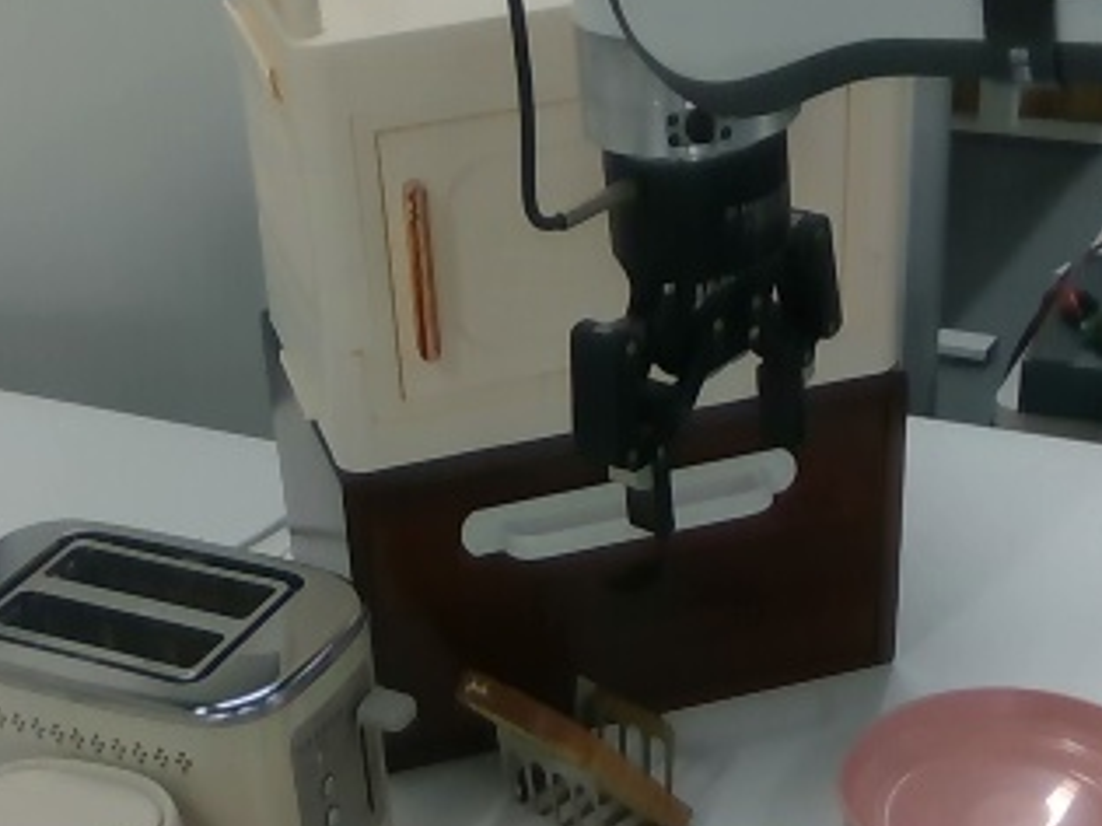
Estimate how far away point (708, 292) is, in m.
0.891
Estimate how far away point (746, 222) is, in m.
0.854
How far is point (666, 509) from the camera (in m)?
0.919
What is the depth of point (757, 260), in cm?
86.6
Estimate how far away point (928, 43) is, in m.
0.659
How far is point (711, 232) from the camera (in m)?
0.854
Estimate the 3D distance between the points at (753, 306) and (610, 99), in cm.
11.9
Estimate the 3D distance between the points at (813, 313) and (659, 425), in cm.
10.9
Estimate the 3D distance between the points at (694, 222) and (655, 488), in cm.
12.1
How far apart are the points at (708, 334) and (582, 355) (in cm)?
5.5
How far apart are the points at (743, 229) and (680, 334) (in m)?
0.054
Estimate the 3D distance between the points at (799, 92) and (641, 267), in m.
0.182
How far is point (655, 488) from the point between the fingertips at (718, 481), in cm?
5.4
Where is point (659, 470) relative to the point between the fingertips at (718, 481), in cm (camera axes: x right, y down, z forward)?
-3.2, -0.1, -5.0
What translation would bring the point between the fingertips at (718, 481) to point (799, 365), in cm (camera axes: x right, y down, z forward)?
3.5, -5.1, -0.6
